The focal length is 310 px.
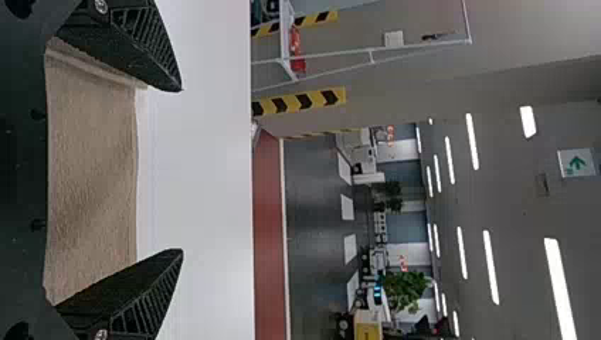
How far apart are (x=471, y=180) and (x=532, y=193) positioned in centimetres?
294.8

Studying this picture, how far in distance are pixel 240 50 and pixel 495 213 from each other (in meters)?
5.845

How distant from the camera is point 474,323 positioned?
734.4 centimetres

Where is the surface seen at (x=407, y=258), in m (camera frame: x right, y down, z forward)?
(4.107, 3.610, 12.312)

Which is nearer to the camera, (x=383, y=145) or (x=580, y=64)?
(x=580, y=64)

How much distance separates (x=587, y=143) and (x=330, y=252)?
369.0 centimetres

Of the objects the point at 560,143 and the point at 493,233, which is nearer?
the point at 560,143

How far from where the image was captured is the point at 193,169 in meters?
0.393

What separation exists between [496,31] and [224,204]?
7.227 feet

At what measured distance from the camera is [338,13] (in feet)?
7.491

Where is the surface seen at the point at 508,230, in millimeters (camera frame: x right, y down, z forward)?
(3120, 947, 4691)

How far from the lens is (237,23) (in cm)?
54.8

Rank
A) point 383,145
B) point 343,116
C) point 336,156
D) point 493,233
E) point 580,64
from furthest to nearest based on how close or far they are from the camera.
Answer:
point 383,145 → point 336,156 → point 493,233 → point 343,116 → point 580,64

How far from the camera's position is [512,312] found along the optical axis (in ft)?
15.724

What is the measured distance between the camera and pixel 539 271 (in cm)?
376.3

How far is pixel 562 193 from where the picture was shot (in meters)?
3.091

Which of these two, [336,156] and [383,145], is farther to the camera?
[383,145]

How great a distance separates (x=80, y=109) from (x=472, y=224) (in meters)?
7.680

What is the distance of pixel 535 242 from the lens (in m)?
3.808

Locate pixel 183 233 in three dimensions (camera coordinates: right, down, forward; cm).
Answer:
(-14.3, 7.6, 36.2)

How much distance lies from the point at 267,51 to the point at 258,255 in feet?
5.499

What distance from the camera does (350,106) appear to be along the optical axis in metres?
2.337

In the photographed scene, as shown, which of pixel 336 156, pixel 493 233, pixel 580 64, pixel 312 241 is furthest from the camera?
pixel 336 156
